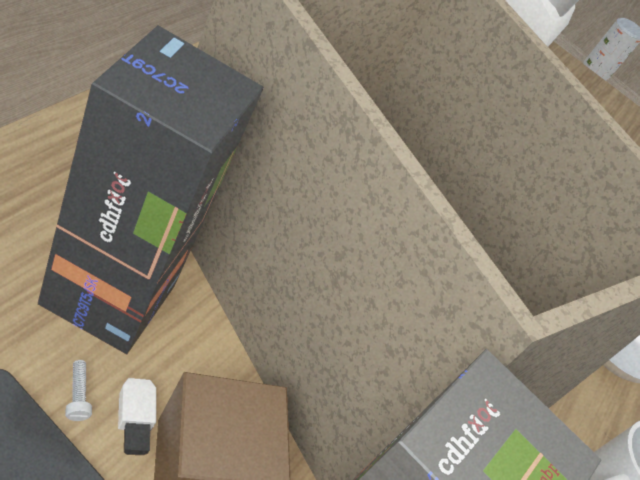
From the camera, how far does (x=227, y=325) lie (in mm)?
572

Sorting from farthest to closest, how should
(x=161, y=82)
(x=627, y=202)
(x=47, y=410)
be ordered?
1. (x=627, y=202)
2. (x=47, y=410)
3. (x=161, y=82)

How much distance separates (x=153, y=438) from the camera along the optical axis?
1.626 ft

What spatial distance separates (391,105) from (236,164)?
19.6cm

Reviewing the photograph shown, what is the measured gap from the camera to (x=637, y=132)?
1013 mm

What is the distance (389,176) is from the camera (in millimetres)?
413

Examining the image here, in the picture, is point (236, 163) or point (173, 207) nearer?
point (173, 207)

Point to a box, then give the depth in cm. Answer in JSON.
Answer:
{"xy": [142, 183], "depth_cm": 41.9}

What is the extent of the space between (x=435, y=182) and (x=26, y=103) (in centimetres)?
143.1

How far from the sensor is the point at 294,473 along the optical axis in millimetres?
519

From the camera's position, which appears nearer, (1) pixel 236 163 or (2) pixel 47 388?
(2) pixel 47 388

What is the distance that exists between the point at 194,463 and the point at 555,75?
0.35m

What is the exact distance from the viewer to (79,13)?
82.68 inches

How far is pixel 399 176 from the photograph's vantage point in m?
0.41

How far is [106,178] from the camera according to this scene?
0.43 meters

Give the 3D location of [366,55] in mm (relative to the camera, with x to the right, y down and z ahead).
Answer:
(37, -147, 630)

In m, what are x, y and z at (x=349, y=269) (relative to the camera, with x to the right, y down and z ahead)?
(0.017, 0.017, 0.453)

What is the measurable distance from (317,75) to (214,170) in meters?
0.08
